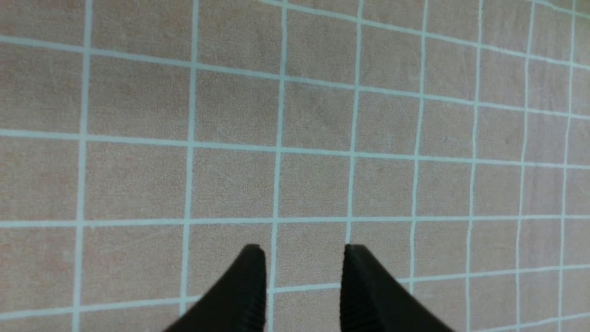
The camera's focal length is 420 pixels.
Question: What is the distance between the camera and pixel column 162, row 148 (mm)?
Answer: Around 206 millimeters.

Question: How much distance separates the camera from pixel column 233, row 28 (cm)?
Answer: It's roughly 21.7 centimeters from the lens.

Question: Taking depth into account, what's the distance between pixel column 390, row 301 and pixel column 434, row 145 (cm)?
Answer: About 20.4 centimeters, straight-line.

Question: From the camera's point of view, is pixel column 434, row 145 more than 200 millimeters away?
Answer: yep

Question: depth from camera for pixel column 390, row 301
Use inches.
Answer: Around 3.3 inches.

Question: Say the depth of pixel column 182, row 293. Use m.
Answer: Pixel column 182, row 293 sits about 0.214 meters away.

